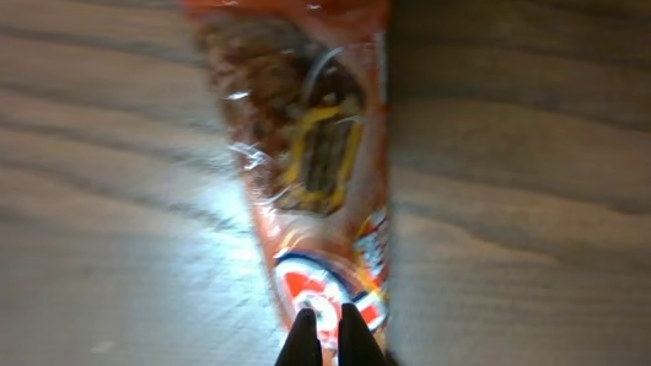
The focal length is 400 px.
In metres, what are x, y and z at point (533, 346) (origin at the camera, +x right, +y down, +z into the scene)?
(0.079, 0.062, 0.149)

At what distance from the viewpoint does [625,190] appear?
126 millimetres

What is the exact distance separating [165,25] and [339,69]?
52mm

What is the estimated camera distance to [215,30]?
0.345 feet

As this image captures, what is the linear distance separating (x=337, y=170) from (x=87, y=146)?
81 millimetres

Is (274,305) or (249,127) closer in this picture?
(249,127)

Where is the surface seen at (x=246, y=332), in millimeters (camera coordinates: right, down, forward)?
(-30, 57, 151)

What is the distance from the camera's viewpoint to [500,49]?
4.42 inches

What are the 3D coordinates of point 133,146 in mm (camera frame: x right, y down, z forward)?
(-61, -11, 126)

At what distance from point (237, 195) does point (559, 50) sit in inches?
4.11

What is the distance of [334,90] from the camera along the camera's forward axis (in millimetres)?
106

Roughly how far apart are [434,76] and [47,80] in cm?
11.5

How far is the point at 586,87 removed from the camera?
115mm

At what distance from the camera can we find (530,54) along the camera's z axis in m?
0.113

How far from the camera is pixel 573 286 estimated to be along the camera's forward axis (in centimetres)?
13.9

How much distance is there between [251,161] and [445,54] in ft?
0.207

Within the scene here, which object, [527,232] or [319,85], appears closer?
[319,85]

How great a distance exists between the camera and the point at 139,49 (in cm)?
11.5

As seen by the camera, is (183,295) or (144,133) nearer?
(144,133)

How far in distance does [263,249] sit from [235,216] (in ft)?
0.049

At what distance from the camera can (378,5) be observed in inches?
4.08
